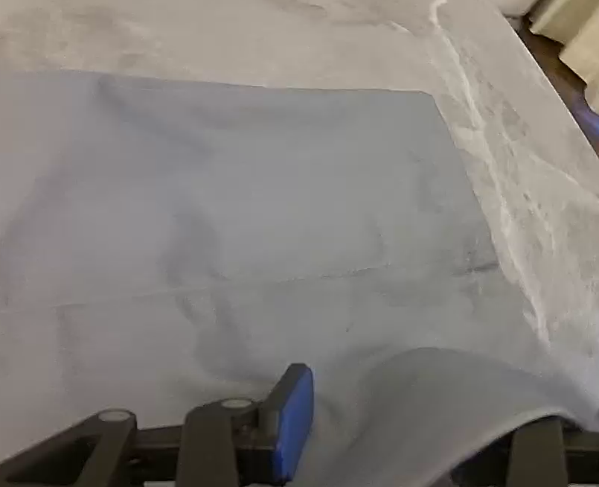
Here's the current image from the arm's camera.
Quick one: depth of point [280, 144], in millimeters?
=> 252 mm
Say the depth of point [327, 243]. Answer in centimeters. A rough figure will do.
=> 23 cm
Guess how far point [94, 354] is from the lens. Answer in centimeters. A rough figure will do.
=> 17 cm
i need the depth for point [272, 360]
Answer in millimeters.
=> 187 mm
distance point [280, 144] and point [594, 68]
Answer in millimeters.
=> 1608 mm
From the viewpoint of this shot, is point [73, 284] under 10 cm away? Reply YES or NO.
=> NO
